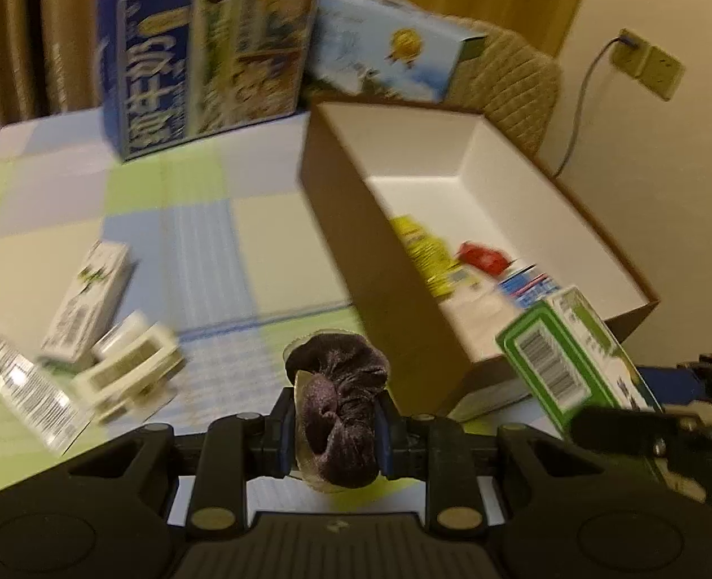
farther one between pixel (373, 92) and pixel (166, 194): pixel (373, 92)
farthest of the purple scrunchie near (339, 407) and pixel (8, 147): pixel (8, 147)
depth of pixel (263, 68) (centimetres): 51
